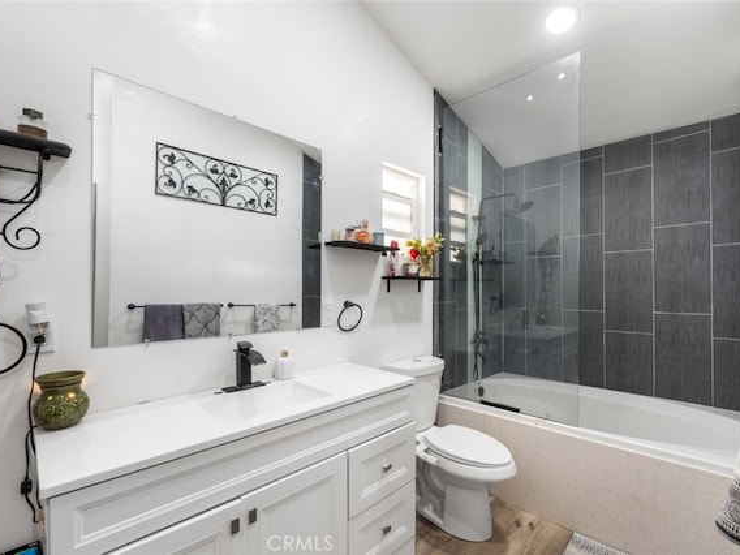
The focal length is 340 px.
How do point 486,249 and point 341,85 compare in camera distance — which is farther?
point 486,249

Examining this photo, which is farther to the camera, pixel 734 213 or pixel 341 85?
pixel 734 213

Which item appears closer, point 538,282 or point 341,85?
point 341,85

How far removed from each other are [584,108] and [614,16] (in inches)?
31.3

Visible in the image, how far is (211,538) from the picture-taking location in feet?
3.07

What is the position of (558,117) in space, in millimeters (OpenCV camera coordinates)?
(1187, -1004, 2133)

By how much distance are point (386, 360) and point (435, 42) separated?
200cm

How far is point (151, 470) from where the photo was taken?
2.78 feet

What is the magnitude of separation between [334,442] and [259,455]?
282 mm

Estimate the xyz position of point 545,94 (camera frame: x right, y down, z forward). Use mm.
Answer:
(1123, -1170, 2170)

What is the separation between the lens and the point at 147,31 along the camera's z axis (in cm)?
126

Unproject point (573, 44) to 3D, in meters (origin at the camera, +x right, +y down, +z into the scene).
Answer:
(1.21, -1.37, 2.00)

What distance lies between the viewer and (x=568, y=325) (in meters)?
2.21

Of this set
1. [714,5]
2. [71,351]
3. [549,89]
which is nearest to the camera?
[71,351]

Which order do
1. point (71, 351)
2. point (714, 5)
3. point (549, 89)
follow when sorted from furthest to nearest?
point (549, 89) > point (714, 5) > point (71, 351)

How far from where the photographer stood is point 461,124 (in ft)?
8.55

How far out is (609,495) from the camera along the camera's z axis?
1.71 m

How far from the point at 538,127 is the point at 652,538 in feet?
7.65

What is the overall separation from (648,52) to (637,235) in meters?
1.34

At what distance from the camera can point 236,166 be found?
1.51m

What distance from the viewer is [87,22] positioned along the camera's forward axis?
1.14 meters

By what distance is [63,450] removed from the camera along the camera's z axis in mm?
889

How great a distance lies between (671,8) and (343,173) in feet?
6.02
